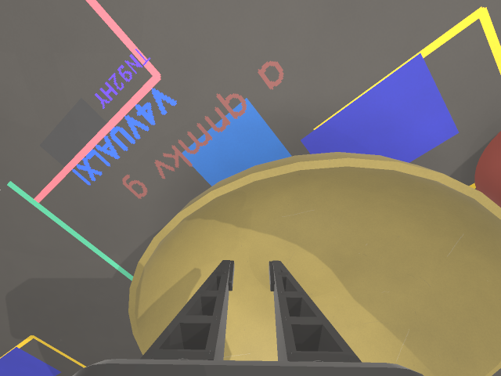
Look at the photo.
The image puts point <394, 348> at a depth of seventeen centimetres.
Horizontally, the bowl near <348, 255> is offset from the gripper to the right.
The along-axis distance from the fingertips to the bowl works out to four centimetres.
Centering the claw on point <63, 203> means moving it twelve centimetres left and one centimetre up.
